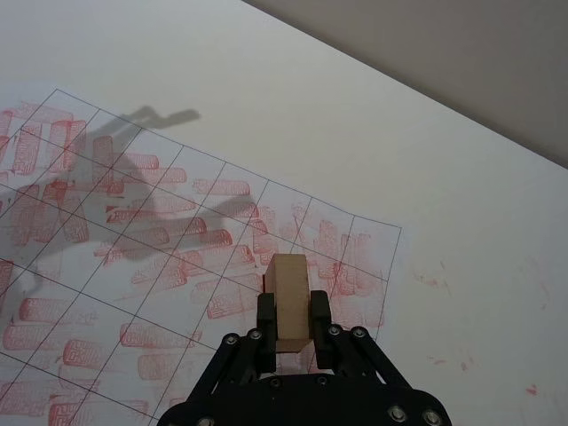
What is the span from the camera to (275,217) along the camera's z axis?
233 millimetres

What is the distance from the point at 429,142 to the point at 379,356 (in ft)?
0.673

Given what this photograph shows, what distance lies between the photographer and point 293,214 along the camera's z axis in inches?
9.30

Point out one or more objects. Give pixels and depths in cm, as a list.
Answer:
- stamp [287, 302]: 16.5 cm
- table [462, 293]: 22.9 cm

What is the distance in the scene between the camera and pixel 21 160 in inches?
8.73

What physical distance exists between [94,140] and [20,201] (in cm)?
5.9

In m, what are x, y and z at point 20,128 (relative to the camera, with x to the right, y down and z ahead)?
(-0.176, -0.057, 0.233)

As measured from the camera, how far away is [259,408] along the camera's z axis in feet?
0.325

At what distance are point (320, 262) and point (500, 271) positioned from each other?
12.8cm

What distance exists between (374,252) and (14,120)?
25.8cm

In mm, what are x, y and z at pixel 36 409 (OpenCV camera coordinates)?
(-113, 90, 159)

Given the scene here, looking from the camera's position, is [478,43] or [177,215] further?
[478,43]

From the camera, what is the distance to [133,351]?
0.584 feet

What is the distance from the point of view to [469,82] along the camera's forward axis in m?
0.303

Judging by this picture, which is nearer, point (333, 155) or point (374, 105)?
point (333, 155)

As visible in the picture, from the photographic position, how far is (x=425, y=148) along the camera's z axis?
0.918ft

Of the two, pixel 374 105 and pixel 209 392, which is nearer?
pixel 209 392

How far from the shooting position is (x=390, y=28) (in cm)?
30.9
